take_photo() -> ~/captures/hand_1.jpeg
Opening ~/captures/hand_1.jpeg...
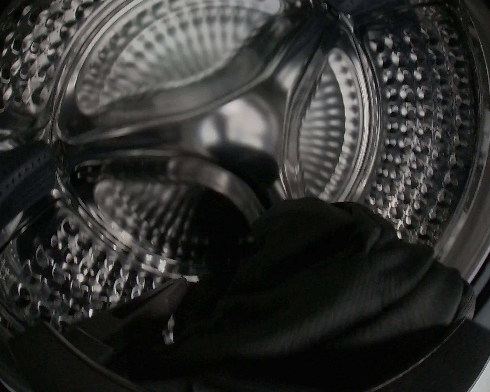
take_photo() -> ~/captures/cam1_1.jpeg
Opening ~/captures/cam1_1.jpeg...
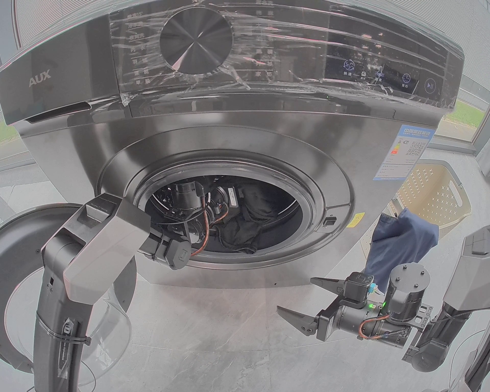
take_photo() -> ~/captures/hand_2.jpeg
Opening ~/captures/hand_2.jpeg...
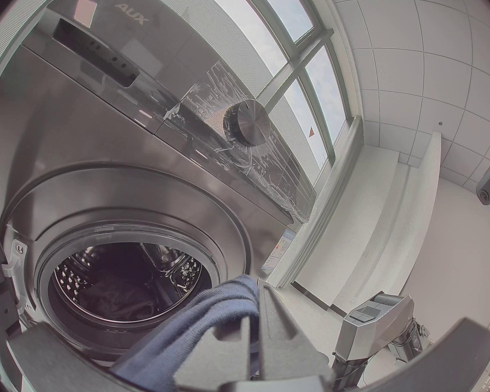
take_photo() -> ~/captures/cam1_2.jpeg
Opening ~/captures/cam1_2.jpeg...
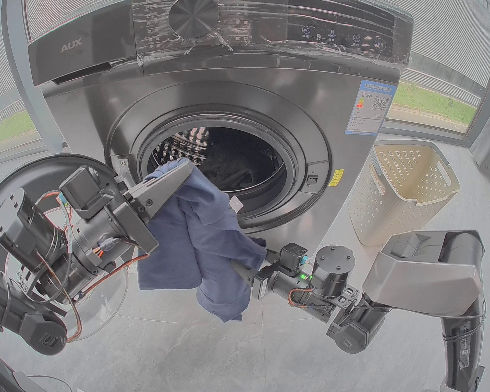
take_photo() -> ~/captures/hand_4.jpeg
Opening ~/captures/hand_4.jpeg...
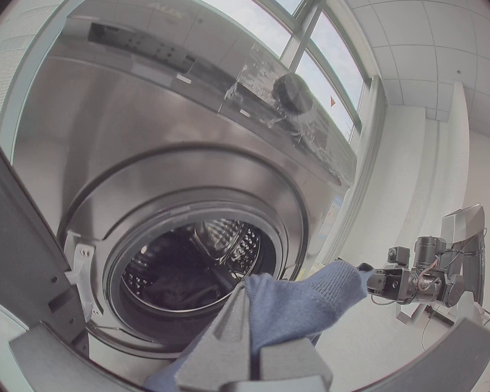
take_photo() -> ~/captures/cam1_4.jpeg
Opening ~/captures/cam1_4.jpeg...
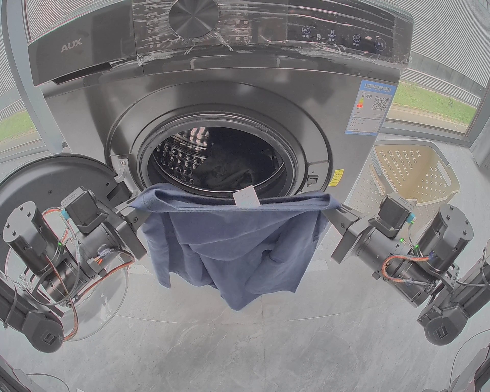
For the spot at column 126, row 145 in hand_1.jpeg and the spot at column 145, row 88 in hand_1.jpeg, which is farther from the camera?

the spot at column 126, row 145 in hand_1.jpeg

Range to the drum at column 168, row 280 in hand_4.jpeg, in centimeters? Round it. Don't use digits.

thirty-five centimetres

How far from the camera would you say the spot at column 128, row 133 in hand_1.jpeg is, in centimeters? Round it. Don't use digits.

fourteen centimetres

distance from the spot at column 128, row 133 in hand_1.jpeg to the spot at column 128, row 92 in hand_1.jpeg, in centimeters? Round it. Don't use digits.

four centimetres

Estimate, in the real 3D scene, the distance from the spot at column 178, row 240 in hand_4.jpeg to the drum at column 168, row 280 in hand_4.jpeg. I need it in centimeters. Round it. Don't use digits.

fifteen centimetres

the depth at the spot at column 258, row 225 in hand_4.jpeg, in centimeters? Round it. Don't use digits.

twenty-three centimetres

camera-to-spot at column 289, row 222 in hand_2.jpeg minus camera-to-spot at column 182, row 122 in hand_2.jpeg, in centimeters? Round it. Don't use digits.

twenty centimetres

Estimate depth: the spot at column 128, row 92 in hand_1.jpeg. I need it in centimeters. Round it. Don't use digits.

twelve centimetres

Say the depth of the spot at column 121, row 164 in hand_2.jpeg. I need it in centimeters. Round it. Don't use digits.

twelve centimetres

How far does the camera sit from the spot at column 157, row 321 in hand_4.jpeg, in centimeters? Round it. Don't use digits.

twenty-three centimetres

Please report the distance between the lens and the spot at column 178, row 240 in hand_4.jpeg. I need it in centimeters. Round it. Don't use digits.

forty-eight centimetres

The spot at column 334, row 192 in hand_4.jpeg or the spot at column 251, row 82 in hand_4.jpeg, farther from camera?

the spot at column 334, row 192 in hand_4.jpeg

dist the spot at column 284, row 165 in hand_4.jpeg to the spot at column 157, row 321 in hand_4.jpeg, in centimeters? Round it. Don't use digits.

thirty-nine centimetres

